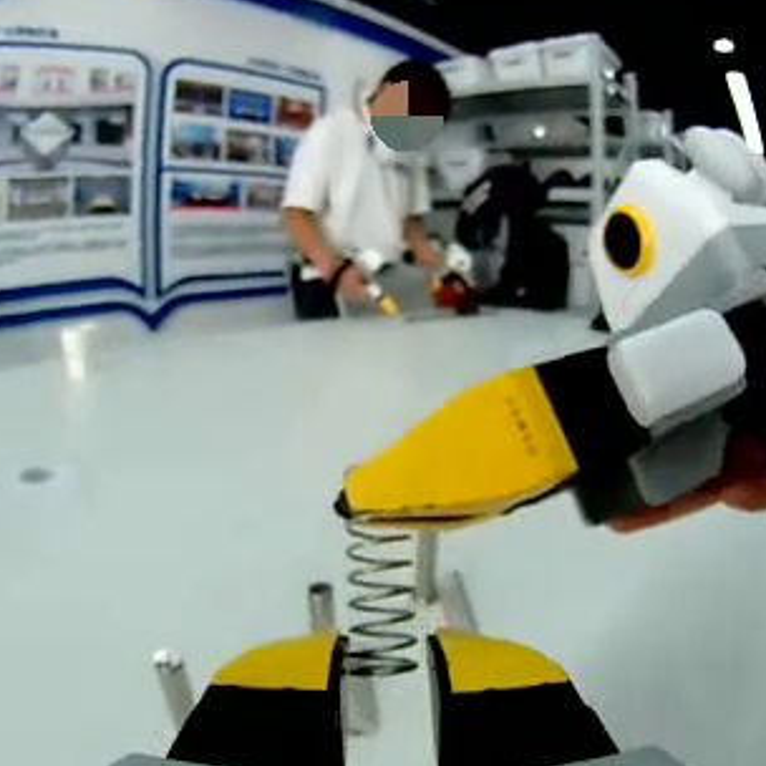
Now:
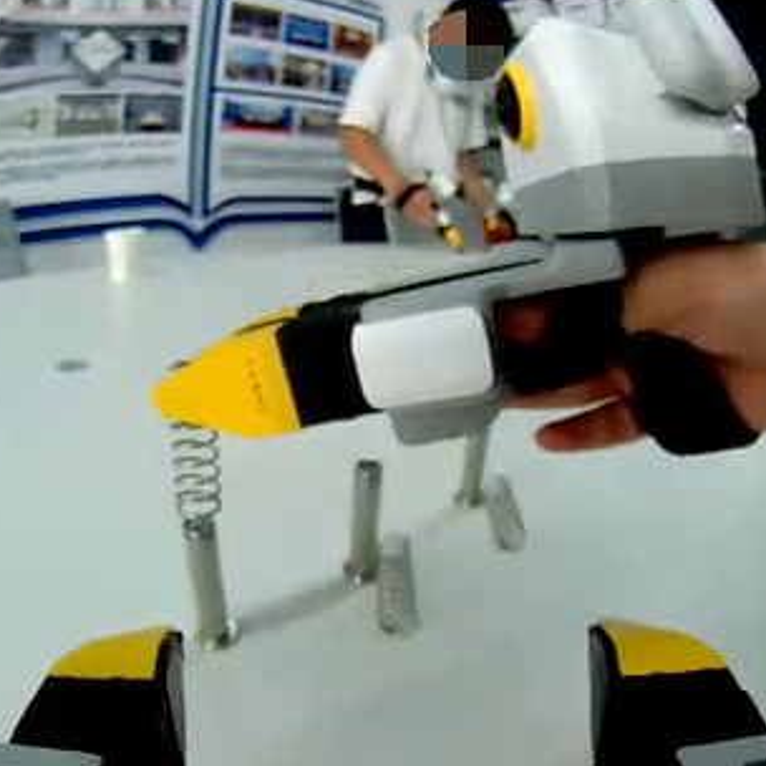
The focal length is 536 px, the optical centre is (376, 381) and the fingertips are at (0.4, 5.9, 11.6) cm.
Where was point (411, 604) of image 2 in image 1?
[371, 709]
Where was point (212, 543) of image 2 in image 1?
[182, 670]
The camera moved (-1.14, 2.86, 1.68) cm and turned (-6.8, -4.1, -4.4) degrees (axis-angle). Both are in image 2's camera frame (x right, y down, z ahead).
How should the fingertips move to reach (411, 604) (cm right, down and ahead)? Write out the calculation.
Match in image 1: (371, 709)
Lens distortion: too large to triangulate
Depth by eye ≈ 21.2 cm
Right of the camera ≈ 1.4 cm
Down from the camera ≈ 9.4 cm
Offset = (right, down, depth) − fingertips = (1.4, 9.4, 21.2) − (0.4, 5.9, 11.6) = (1.0, 3.5, 9.6) cm
Would the fingertips close on that exact spot? no
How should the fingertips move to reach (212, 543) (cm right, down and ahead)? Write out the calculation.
Match in image 1: (182, 670)
Lens distortion: too large to triangulate
Depth by eye ≈ 17.0 cm
Right of the camera ≈ -5.6 cm
Down from the camera ≈ 5.5 cm
Offset = (right, down, depth) − fingertips = (-5.6, 5.5, 17.0) − (0.4, 5.9, 11.6) = (-6.0, -0.4, 5.4) cm
Would the fingertips close on that exact spot? no
